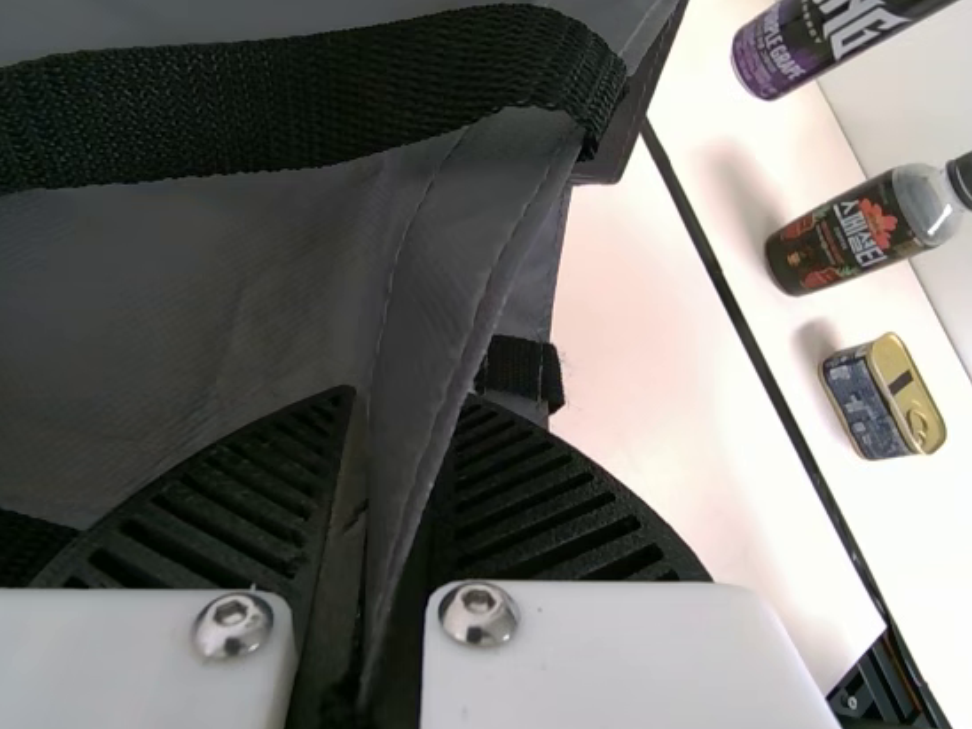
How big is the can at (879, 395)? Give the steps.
True size ≈ 9.2 cm
Edges: (856, 348), (909, 455)
Size in the image = sqrt((909 - 856)^2 + (455 - 348)^2) = 119 px
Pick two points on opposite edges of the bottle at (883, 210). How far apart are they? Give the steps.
True size ≈ 6.2 cm
Edges: (871, 179), (901, 257)
Size in the image = sqrt((901 - 871)^2 + (257 - 179)^2) = 84 px
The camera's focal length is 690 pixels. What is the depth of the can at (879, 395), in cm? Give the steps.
Distance = focal length * true size / size in the image = 690 * 9.2 / 119 = 53.3 cm
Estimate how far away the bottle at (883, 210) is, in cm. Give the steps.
Distance = focal length * true size / size in the image = 690 * 6.2 / 84 = 50.9 cm
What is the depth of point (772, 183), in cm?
63.0
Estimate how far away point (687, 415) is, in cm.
49.1
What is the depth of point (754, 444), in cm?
51.6
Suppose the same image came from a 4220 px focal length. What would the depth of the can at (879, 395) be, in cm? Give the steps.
Distance = focal length * true size / size in the image = 4220 * 9.2 / 119 = 326.3 cm
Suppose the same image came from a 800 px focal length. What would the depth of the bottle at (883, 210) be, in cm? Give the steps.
Distance = focal length * true size / size in the image = 800 * 6.2 / 84 = 59.0 cm
